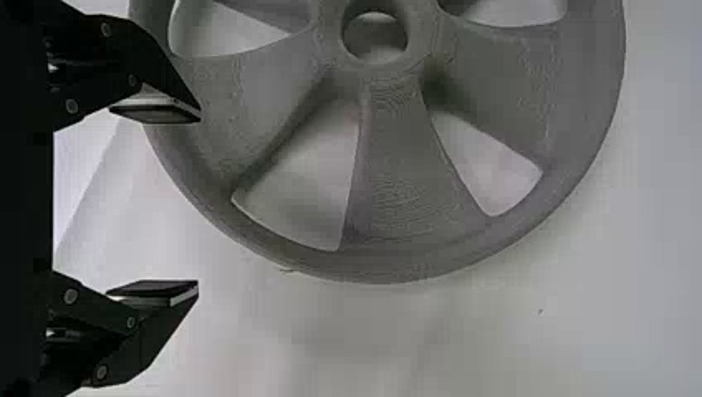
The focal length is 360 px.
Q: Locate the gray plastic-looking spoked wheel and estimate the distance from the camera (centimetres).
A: 389,169, 22.2 centimetres
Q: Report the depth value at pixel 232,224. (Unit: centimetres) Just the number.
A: 19.7
